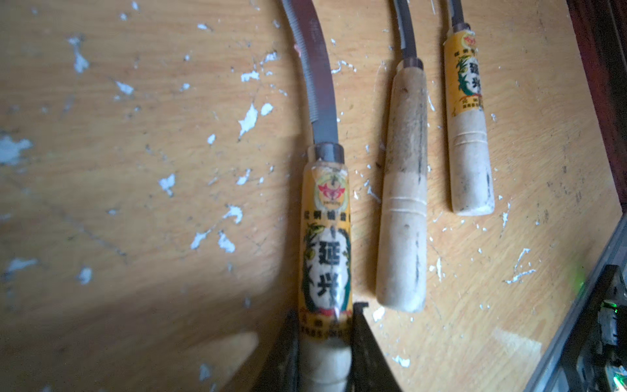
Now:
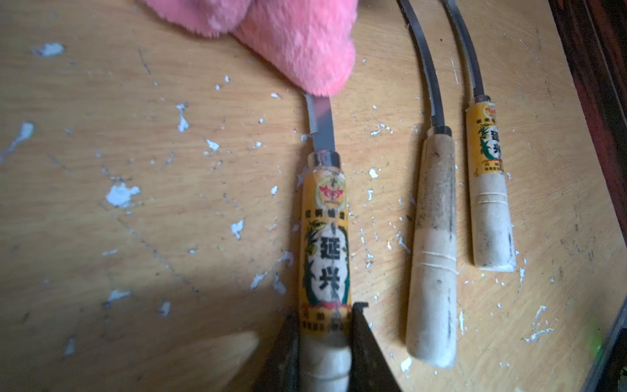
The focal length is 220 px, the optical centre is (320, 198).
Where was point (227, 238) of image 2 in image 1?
[156, 196]
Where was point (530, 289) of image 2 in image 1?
[513, 233]
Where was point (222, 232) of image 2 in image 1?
[149, 189]
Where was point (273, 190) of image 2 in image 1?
[210, 140]
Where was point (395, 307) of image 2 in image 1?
[365, 258]
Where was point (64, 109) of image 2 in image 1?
out of view
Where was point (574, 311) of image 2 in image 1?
[559, 252]
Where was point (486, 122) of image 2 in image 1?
[464, 53]
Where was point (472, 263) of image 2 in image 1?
[451, 209]
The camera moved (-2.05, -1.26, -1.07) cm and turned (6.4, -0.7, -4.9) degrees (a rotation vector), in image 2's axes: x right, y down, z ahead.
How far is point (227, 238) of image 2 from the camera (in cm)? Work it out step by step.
Same point in image 1: (156, 196)
Lens distortion: small
Without the rotation = (156, 196) rotated by (-6.4, 0.7, 4.9) degrees = (160, 207)
Shift in x = 160 - 227 = -67 px
Pixels from centre = 160 - 320 = -160 px
Depth = (focal length * move right - pixels from centre * move ahead) / shift = (220 * (-2.05) - (-160) * (-1.07)) / (-67) = (-451 - 171.2) / (-67) = -622.2 / (-67) = 9.3 cm
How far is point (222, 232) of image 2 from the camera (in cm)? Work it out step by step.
Same point in image 1: (149, 189)
Lens distortion: small
Without the rotation = (149, 189) rotated by (-6.4, 0.7, 4.9) degrees = (154, 199)
Shift in x = 154 - 222 = -68 px
Pixels from centre = 154 - 320 = -166 px
Depth = (focal length * move right - pixels from centre * move ahead) / shift = (220 * (-2.05) - (-166) * (-1.07)) / (-68) = (-451 - 177.62) / (-68) = -628.62 / (-68) = 9.2 cm
